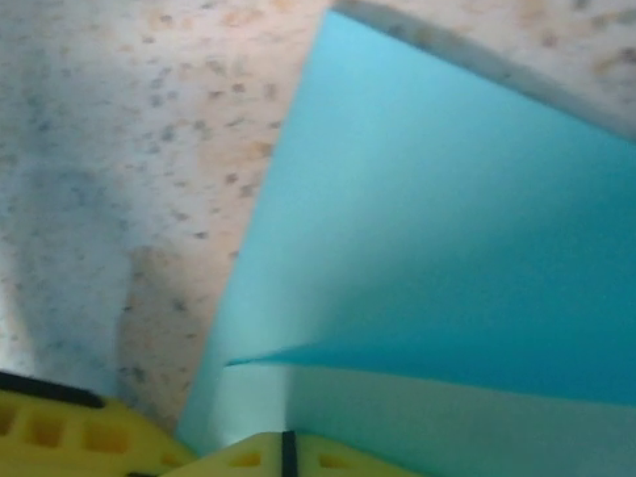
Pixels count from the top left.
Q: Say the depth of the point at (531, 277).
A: Maybe 6.6 cm.
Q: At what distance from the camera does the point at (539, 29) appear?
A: 6.2 cm from the camera.
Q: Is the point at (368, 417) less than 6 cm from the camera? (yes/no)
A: No
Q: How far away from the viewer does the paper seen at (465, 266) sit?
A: The paper seen at (465, 266) sits about 7.0 cm away.
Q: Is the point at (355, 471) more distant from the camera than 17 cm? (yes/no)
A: No
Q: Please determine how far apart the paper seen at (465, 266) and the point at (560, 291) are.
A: 1.2 cm
